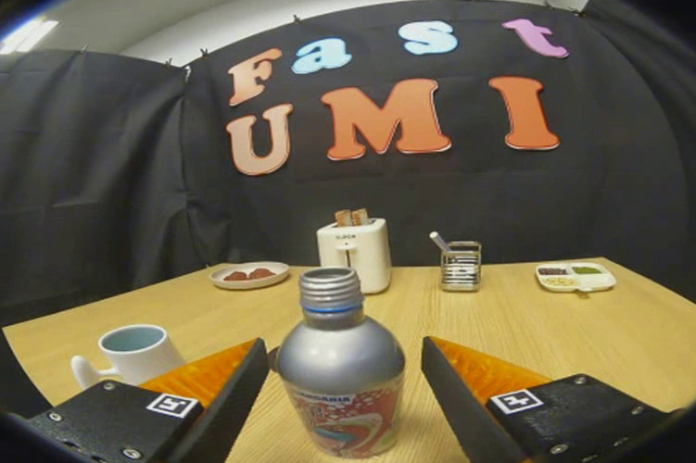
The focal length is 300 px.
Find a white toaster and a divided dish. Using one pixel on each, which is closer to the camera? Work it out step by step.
White toaster: pixel (355, 253), depth ≈ 60.1 cm
Divided dish: pixel (575, 276), depth ≈ 48.0 cm
Comparison: 48.0 < 60.1
Closer to the camera: divided dish
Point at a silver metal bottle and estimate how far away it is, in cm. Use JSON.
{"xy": [340, 366], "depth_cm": 14.4}
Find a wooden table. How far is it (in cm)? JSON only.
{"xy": [567, 338], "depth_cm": 29.9}
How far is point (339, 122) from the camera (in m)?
0.900
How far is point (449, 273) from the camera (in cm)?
57.1
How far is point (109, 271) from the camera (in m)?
0.792
